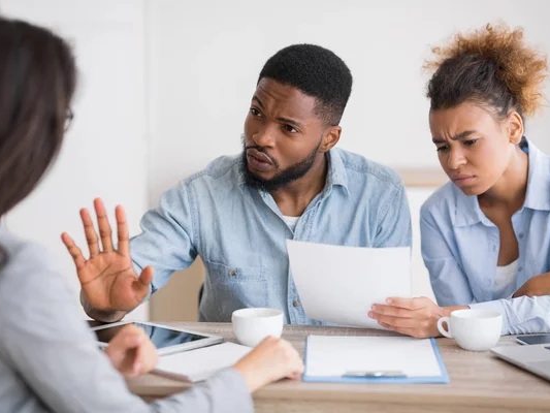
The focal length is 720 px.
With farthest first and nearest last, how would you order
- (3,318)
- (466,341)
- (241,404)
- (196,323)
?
(196,323), (466,341), (241,404), (3,318)

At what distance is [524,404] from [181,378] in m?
0.56

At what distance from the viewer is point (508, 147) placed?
1941 mm

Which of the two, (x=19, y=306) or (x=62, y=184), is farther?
(x=62, y=184)

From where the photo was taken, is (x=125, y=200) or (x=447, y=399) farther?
(x=125, y=200)

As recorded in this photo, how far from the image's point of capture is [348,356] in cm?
134

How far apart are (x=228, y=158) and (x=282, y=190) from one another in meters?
0.20

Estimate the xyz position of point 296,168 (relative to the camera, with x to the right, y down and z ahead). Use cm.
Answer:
(6, -11, 201)

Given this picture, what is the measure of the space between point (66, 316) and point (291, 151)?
3.75 ft

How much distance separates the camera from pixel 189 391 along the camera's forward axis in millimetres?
1070

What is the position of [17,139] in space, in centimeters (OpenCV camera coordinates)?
(-32, -8, 90)

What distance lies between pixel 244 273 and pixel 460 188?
2.09ft

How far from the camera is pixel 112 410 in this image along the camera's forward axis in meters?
0.95

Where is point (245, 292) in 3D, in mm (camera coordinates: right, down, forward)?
(-82, 237, 1979)

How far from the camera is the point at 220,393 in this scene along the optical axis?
1.08 m

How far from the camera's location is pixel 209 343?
4.73ft

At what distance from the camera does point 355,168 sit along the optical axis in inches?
84.3

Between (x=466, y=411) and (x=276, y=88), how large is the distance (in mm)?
1098

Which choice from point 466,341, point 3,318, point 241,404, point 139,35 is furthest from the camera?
point 139,35

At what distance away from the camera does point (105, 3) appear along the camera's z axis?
3.20 m

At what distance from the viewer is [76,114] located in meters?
3.26

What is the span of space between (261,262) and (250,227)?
0.35ft

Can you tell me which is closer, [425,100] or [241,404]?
[241,404]
